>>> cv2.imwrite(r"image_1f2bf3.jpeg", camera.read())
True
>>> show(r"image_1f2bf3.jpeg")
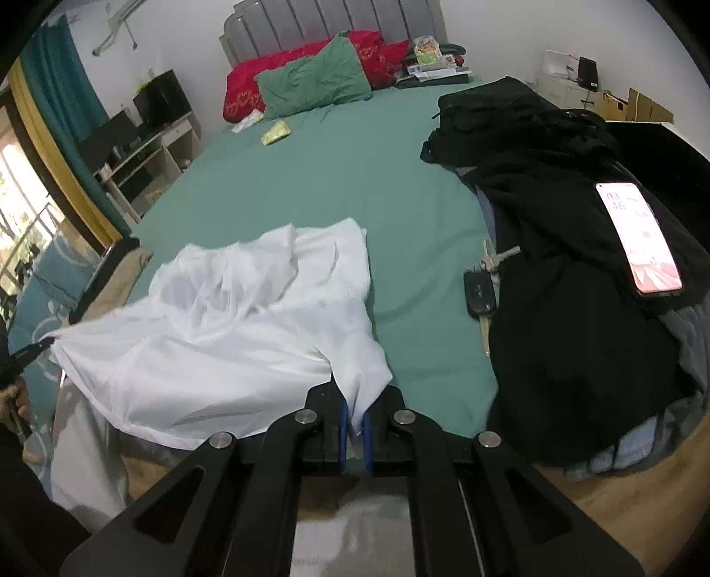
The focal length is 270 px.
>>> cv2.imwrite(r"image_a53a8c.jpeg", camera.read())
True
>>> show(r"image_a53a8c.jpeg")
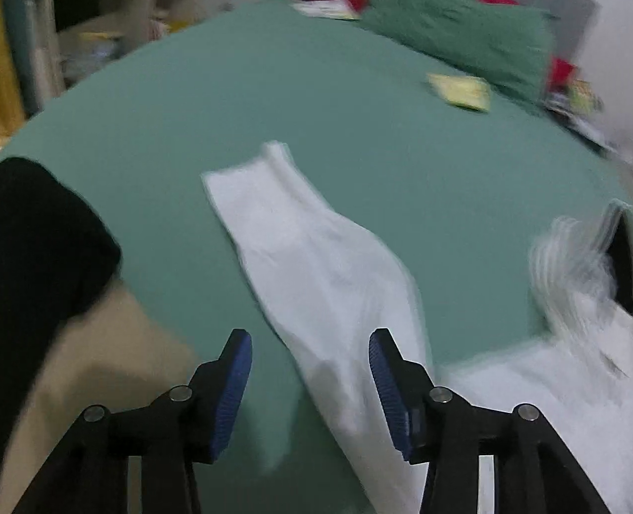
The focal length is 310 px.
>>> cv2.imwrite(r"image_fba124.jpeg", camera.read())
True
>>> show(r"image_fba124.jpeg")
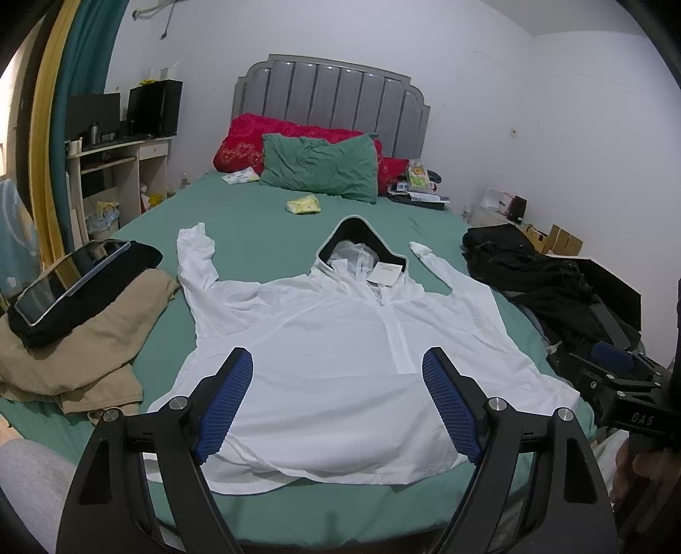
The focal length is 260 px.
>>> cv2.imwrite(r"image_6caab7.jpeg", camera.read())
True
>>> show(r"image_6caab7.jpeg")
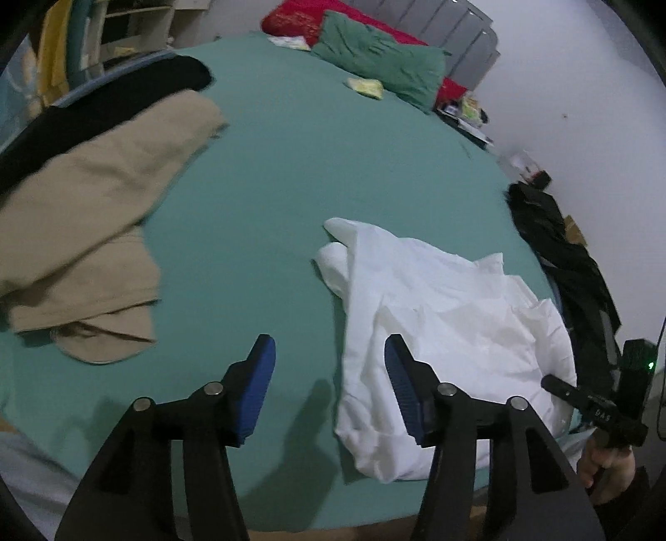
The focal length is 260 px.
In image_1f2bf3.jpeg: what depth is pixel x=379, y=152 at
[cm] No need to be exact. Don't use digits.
fifty-five centimetres

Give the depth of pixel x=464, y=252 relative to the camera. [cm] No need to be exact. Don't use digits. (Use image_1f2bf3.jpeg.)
thirty-two centimetres

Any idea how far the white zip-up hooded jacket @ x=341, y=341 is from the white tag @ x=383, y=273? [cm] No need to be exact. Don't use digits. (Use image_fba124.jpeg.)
twenty-five centimetres

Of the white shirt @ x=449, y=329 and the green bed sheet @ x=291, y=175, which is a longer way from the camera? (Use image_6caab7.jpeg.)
the green bed sheet

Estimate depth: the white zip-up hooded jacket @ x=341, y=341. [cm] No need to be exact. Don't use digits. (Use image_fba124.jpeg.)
thirty-nine centimetres

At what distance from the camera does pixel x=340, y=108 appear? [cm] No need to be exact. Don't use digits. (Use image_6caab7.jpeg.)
forty-eight centimetres

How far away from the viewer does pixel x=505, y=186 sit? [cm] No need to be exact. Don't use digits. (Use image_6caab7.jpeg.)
eighty-five centimetres

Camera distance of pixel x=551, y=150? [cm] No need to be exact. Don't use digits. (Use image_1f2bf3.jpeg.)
twenty-seven centimetres

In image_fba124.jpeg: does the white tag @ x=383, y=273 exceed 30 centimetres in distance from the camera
yes

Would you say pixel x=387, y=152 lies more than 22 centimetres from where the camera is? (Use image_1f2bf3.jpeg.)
yes

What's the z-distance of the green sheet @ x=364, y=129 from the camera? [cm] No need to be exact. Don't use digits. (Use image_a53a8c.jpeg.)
thirty-one centimetres

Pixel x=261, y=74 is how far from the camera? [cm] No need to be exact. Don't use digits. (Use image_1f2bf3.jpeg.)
one hundred eight centimetres

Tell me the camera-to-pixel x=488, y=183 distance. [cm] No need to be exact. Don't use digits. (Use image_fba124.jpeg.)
two hundred seven centimetres

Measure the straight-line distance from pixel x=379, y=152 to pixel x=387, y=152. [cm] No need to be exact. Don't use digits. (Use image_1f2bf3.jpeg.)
two centimetres

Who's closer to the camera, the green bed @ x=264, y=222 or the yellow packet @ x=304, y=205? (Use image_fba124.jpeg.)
the green bed

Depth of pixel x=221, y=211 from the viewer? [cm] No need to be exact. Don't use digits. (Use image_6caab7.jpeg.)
twenty-one centimetres

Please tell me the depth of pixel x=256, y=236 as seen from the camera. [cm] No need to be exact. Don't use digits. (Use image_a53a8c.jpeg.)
nineteen centimetres

